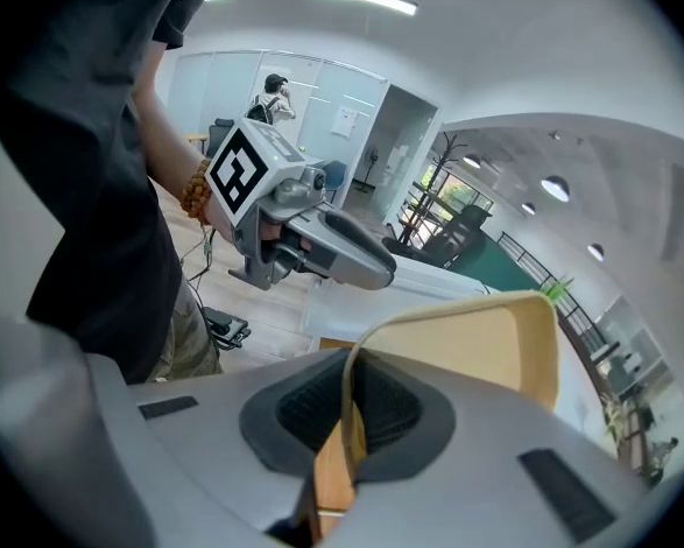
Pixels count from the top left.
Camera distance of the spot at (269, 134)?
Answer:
about 126 mm
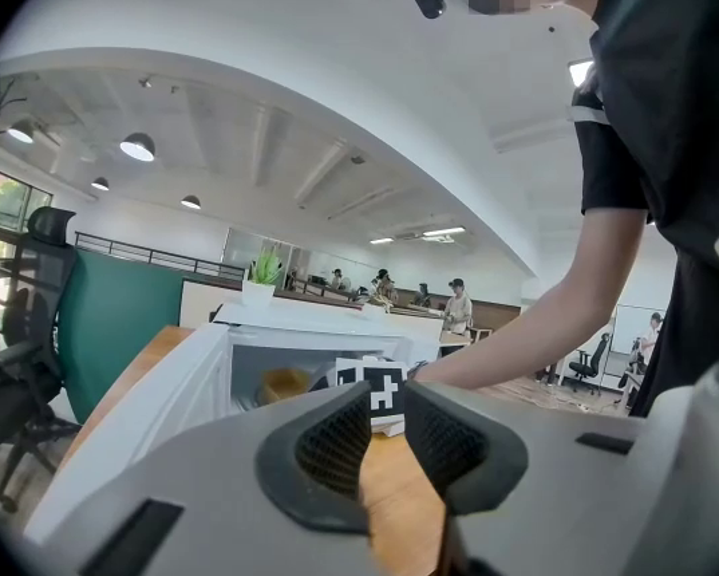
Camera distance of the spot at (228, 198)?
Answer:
about 4326 mm
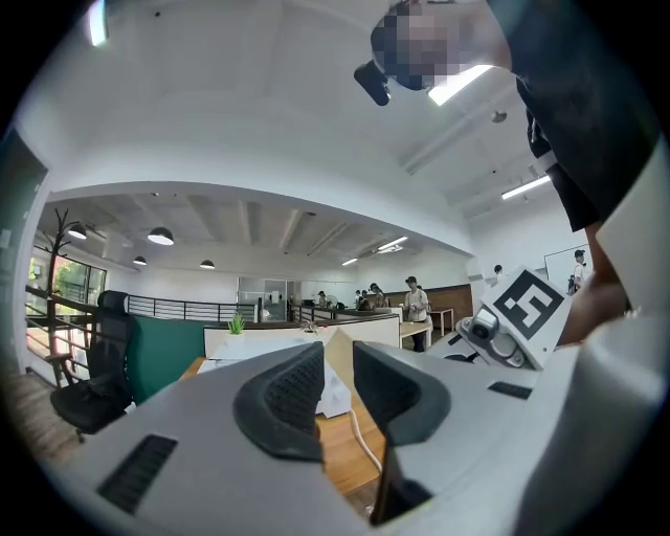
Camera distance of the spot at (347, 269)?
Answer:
about 5694 mm
